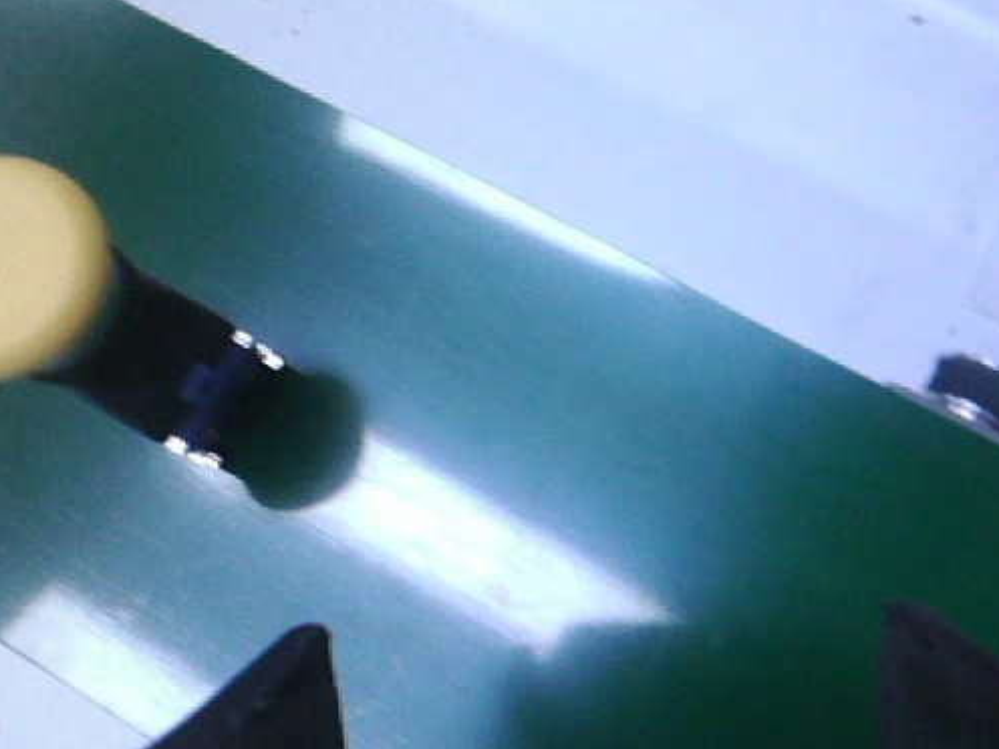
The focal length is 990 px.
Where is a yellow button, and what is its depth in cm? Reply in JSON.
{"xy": [35, 238], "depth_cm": 15.2}
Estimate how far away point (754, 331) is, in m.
0.229
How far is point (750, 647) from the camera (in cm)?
21.5
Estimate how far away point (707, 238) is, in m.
0.308
